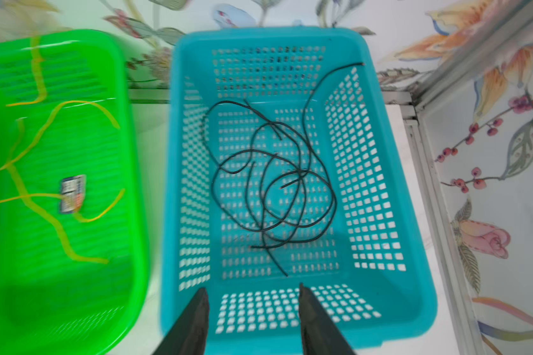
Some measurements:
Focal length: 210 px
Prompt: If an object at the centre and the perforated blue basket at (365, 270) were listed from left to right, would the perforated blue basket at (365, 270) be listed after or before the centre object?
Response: After

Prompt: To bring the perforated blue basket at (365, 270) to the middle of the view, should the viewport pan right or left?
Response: Right

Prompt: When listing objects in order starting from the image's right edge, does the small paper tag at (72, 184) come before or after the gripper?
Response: After

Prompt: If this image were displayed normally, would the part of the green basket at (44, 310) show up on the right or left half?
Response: Left

